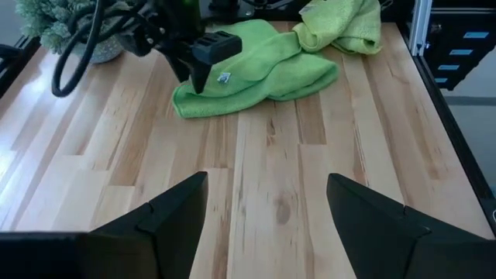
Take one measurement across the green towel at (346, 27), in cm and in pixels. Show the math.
Real size: about 15.1 cm
Edges: (294, 27), (380, 27)
Size in the image = 380 - 294 = 86 px
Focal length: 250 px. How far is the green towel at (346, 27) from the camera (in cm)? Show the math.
Depth = focal length * real size / size in the image = 250 * 15.1 / 86 = 43.9 cm
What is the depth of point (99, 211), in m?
0.317
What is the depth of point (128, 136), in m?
0.380
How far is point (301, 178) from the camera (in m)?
0.340
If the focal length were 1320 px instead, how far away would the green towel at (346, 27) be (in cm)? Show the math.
Depth = focal length * real size / size in the image = 1320 * 15.1 / 86 = 231.8 cm
